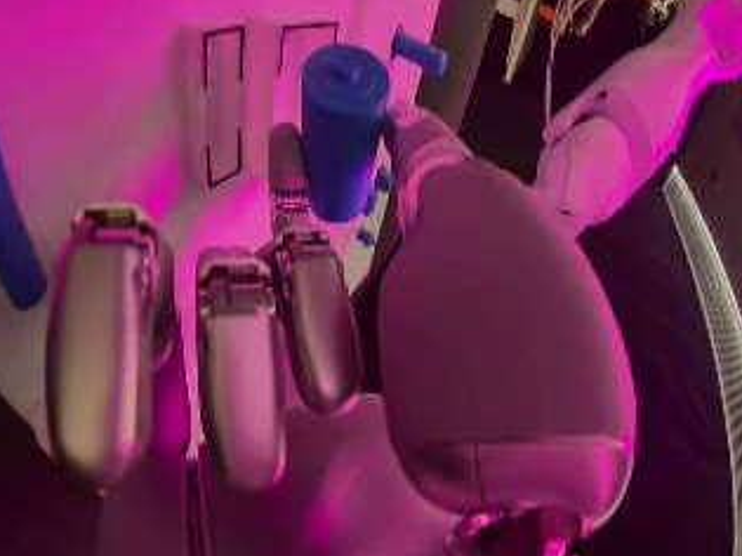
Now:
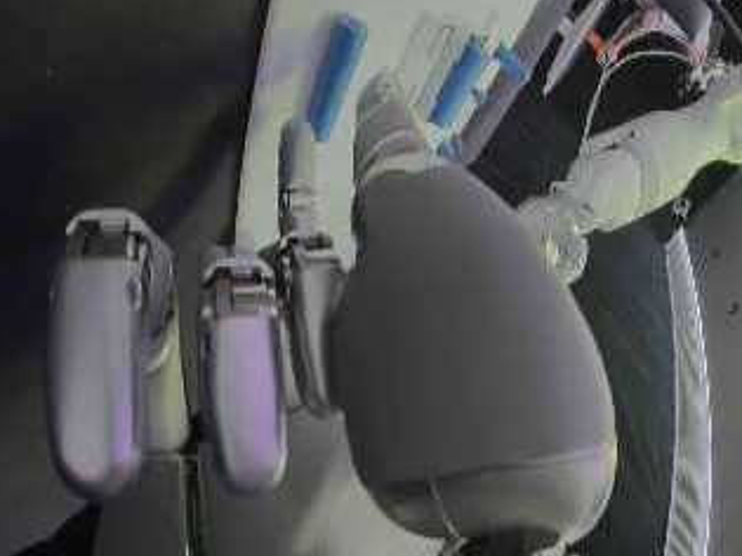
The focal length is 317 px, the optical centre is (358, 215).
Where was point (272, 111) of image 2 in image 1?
out of view
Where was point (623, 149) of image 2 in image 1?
[596, 116]
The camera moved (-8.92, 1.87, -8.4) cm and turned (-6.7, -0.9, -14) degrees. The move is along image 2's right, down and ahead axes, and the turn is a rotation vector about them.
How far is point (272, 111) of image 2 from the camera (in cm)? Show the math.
In image 1: out of view, so can't triangulate
Depth ≈ 13.7 cm
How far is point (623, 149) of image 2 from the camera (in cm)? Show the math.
In image 1: (596, 116)
Lens distortion: too large to triangulate
Depth ≈ 36.4 cm
